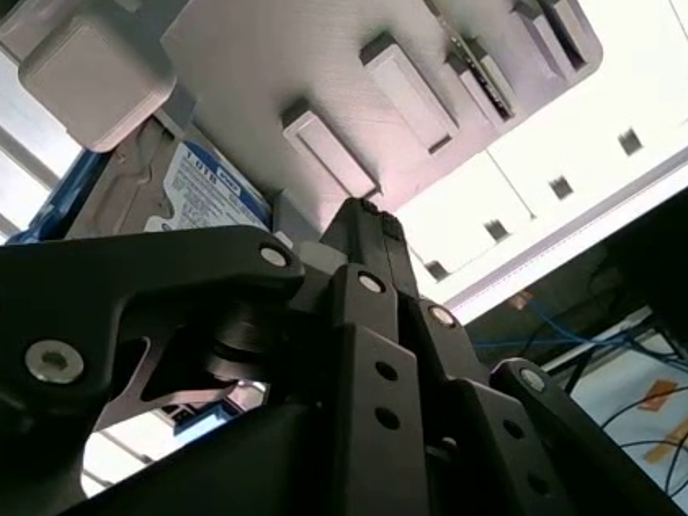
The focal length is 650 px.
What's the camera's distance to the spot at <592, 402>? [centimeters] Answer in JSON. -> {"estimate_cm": 138.0}
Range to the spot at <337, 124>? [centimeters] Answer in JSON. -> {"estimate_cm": 30.9}
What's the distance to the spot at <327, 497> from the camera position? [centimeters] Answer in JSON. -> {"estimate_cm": 6.9}
